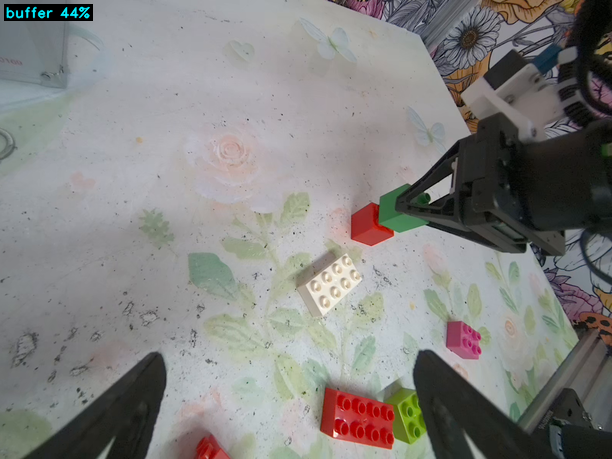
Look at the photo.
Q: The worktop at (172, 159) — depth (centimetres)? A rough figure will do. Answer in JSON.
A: {"estimate_cm": 24}
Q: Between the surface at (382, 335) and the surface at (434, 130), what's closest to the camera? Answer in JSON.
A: {"estimate": "surface at (382, 335)"}
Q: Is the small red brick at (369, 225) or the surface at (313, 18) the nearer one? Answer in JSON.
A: {"estimate": "small red brick at (369, 225)"}
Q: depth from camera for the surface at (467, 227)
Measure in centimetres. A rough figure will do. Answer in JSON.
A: {"estimate_cm": 19}
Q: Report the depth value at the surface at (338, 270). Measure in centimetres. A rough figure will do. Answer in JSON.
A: {"estimate_cm": 27}
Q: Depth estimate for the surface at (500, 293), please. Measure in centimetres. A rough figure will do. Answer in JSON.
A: {"estimate_cm": 43}
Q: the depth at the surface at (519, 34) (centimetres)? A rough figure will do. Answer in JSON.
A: {"estimate_cm": 58}
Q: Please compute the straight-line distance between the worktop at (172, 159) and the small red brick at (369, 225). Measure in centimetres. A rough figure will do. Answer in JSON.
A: {"estimate_cm": 22}
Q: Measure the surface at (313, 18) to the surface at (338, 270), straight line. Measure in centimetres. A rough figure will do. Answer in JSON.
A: {"estimate_cm": 43}
